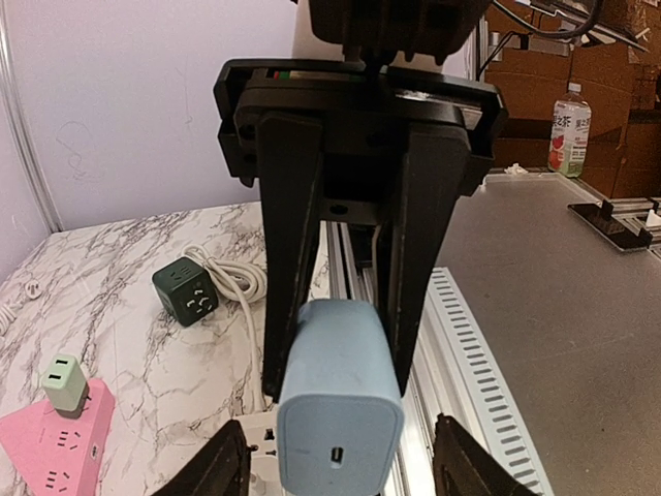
Prompt: If your gaze crosses the photo side to side and lands on the dark green cube at [186, 291] earlier than the plug at [341, 404], which edge is it heading toward, right or left?
Response: Right

Prompt: If I tell you to grab whichever is farther right in the image, which do you take, the dark green cube at [186, 291] or the slotted metal rail at [454, 341]?
Response: The slotted metal rail

Prompt: Which direction, right or left, do you sweep the slotted metal rail at [454, 341] to get it closer to the gripper, as the camera sees it?
Response: Left

Prompt: If the camera moved only as far as the slotted metal rail at [454, 341] is away, would it still fall short of the plug at [341, 404]?
Response: No

